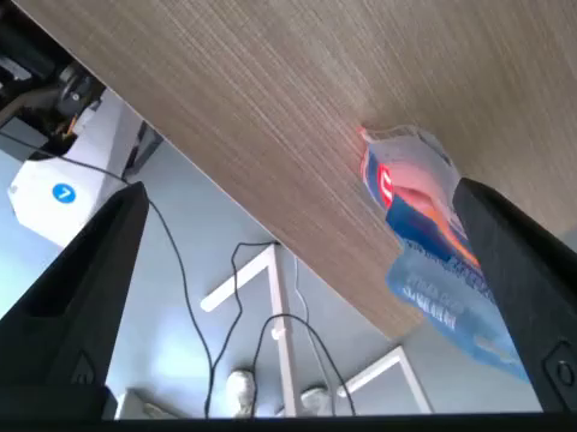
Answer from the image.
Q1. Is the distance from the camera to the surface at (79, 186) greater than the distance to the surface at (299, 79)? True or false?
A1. true

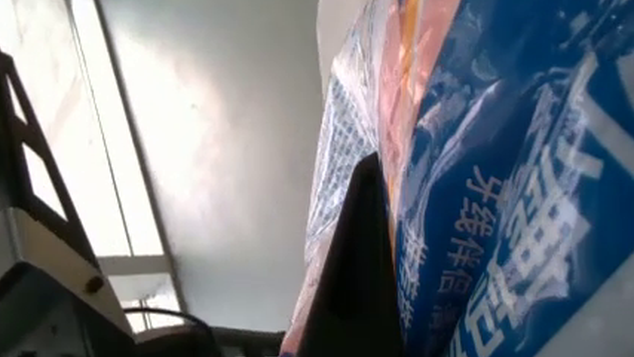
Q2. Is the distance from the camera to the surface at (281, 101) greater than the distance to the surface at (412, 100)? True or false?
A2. true

